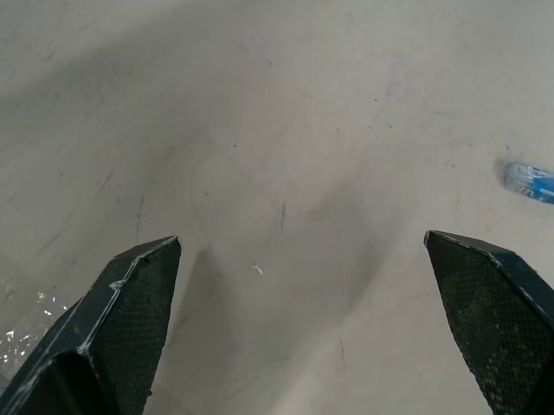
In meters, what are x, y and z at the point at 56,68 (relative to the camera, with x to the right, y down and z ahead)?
(-0.081, -0.052, 0.127)

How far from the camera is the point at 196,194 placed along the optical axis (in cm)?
11.8

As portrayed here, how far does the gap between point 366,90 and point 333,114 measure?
22 millimetres

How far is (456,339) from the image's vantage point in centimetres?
8.6

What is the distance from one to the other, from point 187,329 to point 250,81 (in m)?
0.099

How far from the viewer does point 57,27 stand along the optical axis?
0.132 metres

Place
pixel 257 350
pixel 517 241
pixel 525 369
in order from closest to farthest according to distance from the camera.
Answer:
pixel 525 369 < pixel 257 350 < pixel 517 241

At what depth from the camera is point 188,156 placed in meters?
0.122

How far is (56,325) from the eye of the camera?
0.200ft

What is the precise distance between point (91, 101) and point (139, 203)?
0.149 feet

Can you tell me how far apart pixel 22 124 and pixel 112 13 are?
5.9cm

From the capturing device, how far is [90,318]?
0.061m

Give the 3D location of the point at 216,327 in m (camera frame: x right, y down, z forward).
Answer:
(-0.017, 0.036, 0.104)

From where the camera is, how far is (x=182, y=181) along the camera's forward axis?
0.389ft

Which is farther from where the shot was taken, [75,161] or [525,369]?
[75,161]

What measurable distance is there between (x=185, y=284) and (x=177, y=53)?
92 millimetres

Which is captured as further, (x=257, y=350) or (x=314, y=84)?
(x=314, y=84)

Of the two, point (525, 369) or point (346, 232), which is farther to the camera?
point (346, 232)

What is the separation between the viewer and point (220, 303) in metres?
0.106

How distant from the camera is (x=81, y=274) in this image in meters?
0.101

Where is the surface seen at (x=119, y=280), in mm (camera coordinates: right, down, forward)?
(-31, 15, 68)

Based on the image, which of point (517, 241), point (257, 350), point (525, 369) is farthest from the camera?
point (517, 241)

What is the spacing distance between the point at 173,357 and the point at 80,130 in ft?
0.275
